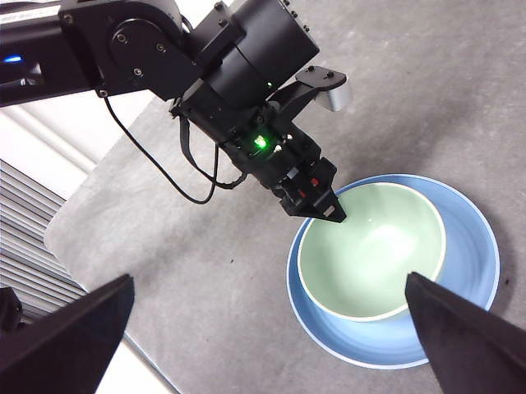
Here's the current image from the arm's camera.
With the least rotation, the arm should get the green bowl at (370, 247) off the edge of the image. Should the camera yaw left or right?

left

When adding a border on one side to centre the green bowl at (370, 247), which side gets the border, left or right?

right

